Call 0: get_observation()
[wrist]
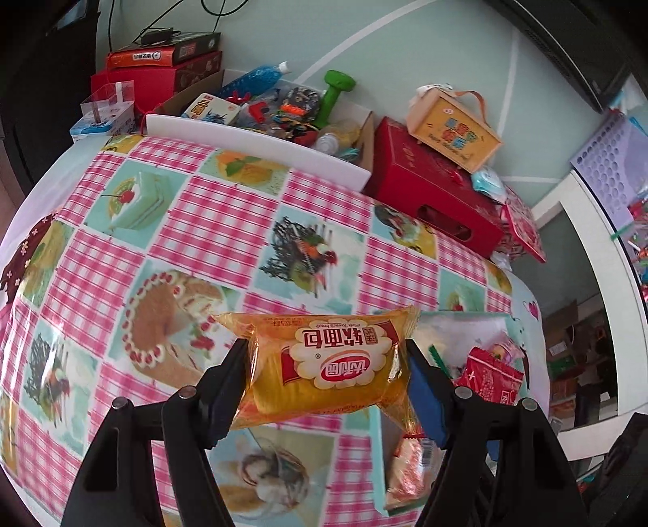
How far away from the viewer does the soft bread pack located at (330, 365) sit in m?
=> 0.09 m
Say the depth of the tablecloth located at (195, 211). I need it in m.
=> 0.27 m
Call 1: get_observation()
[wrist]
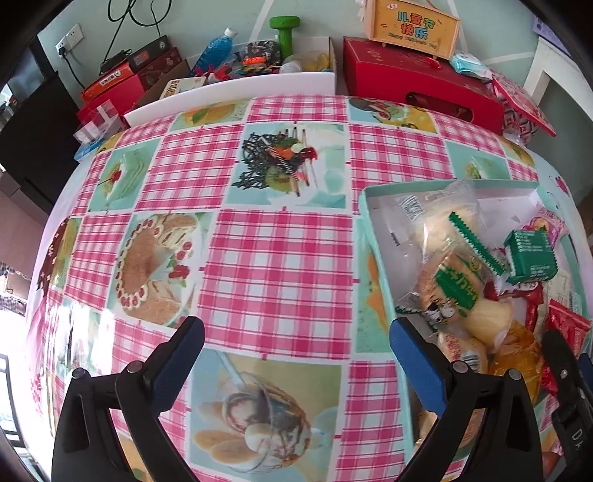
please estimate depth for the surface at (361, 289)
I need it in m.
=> 0.17 m
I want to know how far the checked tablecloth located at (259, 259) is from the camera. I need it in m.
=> 0.19 m
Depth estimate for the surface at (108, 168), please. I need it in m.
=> 0.26 m
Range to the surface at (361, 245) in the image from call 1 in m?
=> 0.19 m
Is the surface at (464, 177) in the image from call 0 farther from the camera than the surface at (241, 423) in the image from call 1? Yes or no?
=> yes
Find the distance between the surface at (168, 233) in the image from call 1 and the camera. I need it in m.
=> 0.21 m
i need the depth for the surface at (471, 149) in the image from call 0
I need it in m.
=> 0.46 m
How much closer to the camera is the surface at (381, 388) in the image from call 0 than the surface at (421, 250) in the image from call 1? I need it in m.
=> 0.08 m
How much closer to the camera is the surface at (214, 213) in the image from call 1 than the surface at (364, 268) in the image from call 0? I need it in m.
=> 0.11 m
